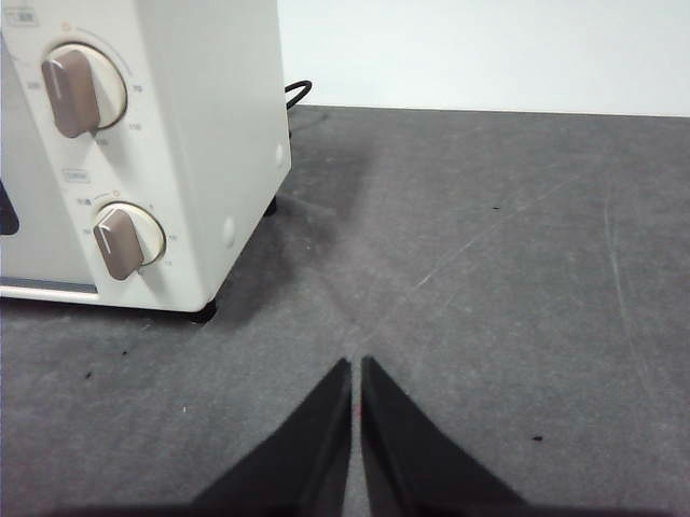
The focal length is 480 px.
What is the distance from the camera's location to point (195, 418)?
24.9 centimetres

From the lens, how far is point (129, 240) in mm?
242

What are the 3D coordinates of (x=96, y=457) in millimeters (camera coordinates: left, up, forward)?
(122, -95, 231)

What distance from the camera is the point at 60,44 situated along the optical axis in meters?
0.201

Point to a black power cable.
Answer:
[300, 95]

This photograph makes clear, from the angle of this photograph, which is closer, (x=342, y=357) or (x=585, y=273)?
(x=342, y=357)

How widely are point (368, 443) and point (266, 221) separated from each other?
32.6 centimetres

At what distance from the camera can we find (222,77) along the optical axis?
0.894 ft

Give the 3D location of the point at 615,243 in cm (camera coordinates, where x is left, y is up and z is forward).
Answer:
(-20.4, 1.0, 38.2)

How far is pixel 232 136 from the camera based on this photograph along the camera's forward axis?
0.291 meters

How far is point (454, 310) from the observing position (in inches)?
12.52

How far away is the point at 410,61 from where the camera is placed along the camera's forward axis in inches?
25.34

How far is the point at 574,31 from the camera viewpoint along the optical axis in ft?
1.943

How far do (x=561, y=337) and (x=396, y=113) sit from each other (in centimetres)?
44.2

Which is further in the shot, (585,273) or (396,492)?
(585,273)

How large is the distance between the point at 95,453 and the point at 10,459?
4.0 centimetres

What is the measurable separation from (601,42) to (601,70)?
34 millimetres

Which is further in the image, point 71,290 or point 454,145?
point 454,145
